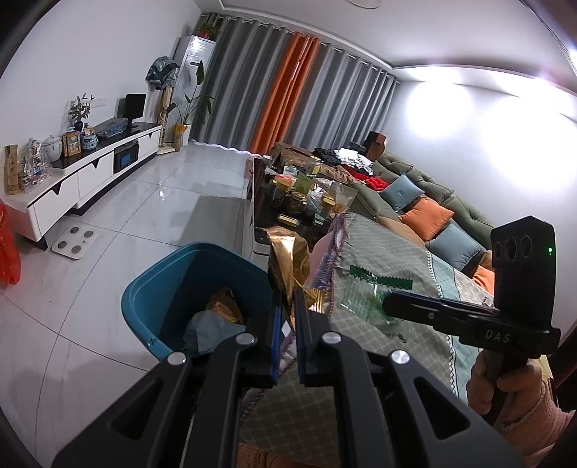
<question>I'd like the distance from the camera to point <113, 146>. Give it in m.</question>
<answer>Somewhere near 1.26 meters.</answer>
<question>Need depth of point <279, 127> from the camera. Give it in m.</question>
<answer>Looks like 3.29 meters.</answer>
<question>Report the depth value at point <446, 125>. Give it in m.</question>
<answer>Approximately 2.04 meters.</answer>
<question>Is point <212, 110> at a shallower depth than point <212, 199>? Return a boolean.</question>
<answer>False</answer>
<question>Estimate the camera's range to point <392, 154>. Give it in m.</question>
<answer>Maybe 2.84 meters.</answer>
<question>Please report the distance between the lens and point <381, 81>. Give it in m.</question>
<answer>It's roughly 2.89 meters from the lens.</answer>
